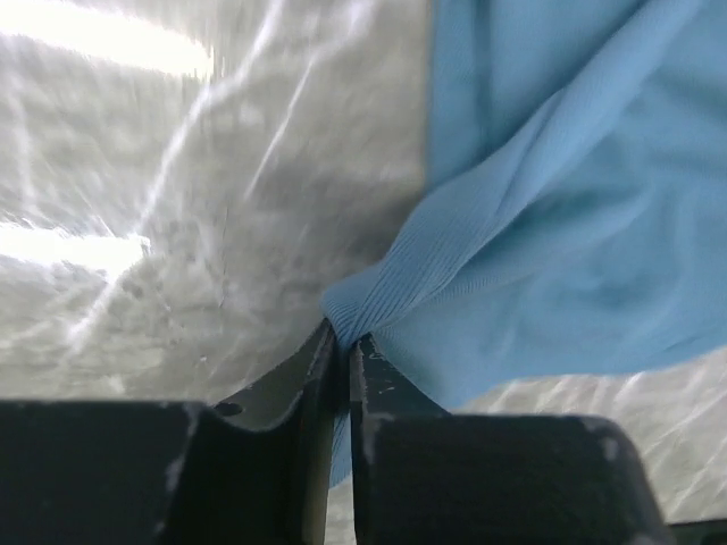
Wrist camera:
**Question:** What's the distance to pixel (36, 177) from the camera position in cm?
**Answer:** 14.9 cm

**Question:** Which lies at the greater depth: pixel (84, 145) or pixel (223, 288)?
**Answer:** pixel (223, 288)

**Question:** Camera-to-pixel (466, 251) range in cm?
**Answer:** 16.7 cm

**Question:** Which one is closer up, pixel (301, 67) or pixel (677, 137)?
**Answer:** pixel (301, 67)

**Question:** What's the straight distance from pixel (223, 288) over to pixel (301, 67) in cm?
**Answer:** 9.1 cm

